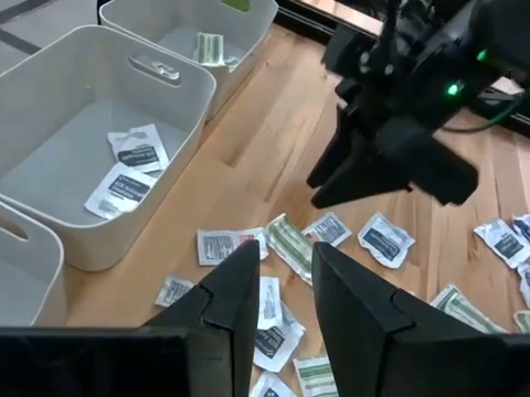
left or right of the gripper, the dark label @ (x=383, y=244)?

right

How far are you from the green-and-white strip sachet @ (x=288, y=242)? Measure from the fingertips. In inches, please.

9.1

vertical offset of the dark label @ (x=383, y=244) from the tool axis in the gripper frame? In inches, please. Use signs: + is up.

-4.3

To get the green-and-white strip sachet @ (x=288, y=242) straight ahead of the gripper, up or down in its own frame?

down

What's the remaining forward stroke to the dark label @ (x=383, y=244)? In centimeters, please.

23.0

